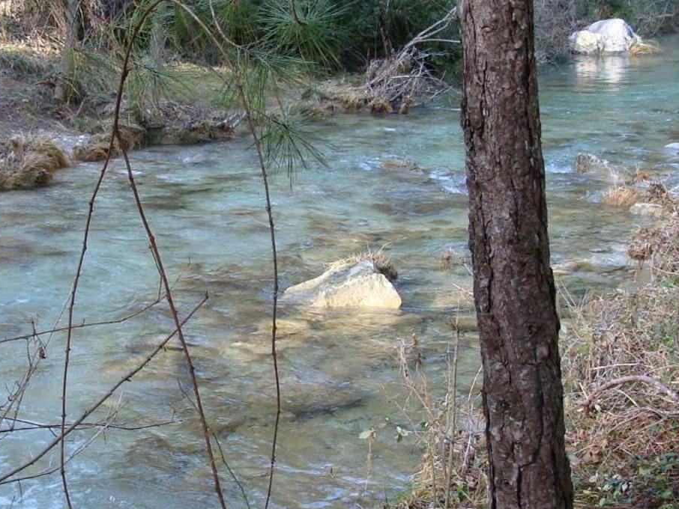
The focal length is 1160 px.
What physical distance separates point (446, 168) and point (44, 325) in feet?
21.1

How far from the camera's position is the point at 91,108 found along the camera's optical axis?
14256 mm

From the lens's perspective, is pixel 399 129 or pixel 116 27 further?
pixel 399 129

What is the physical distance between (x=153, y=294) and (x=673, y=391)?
4611mm

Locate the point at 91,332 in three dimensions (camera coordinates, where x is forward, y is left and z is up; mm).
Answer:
(7652, 1655, -524)

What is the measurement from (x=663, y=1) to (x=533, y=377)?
26.4 meters

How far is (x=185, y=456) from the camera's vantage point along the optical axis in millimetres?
5947

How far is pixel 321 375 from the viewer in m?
6.89

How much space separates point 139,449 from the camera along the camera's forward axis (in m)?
6.00

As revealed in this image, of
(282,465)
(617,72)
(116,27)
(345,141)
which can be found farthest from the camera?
(617,72)

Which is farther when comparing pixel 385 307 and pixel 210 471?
pixel 385 307

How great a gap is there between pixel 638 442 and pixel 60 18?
9.04 ft

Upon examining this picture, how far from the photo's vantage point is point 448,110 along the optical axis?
17157 millimetres

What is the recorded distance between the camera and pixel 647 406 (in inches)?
187

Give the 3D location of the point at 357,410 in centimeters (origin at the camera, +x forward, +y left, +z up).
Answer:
(639, -10, -85)

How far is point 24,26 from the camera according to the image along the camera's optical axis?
14.1 meters

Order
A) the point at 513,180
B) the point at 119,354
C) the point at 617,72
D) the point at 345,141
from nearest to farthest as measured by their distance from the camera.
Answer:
the point at 513,180 < the point at 119,354 < the point at 345,141 < the point at 617,72

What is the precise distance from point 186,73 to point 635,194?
7634 millimetres

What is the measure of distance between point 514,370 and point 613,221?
28.1 feet

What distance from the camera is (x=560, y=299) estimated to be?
24.6 feet

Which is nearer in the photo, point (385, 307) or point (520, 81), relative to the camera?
point (520, 81)

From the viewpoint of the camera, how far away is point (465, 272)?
8.91 metres

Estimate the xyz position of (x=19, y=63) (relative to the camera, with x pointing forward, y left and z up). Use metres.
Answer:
(14.47, 4.06, 2.44)
